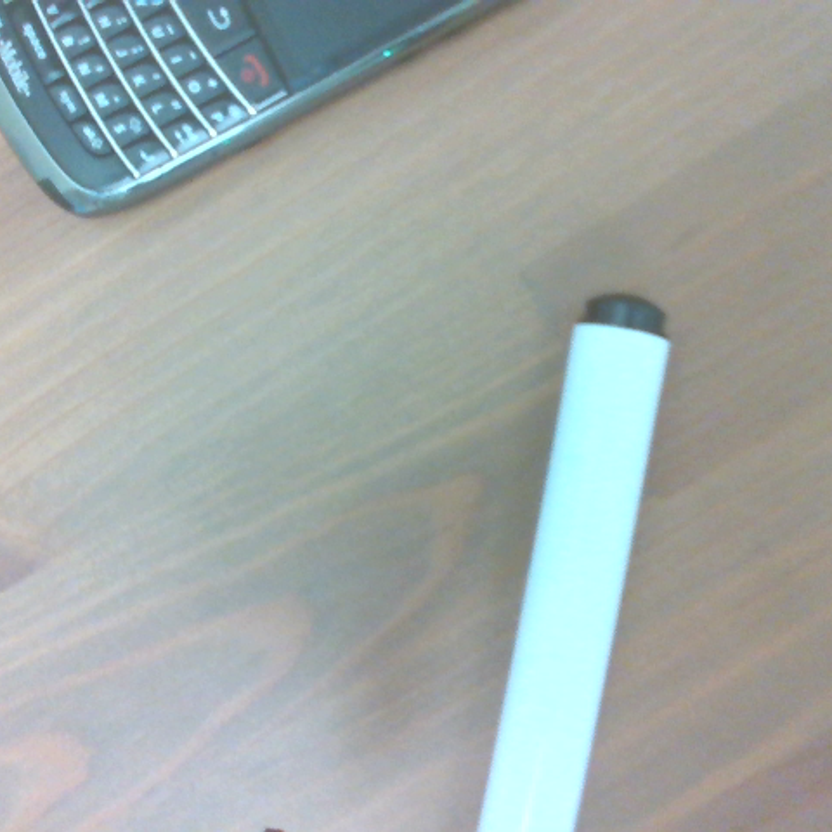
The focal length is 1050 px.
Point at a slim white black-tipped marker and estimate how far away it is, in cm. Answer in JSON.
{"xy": [617, 345], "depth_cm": 18.9}
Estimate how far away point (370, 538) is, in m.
0.208
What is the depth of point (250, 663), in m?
0.209
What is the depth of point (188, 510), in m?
0.211
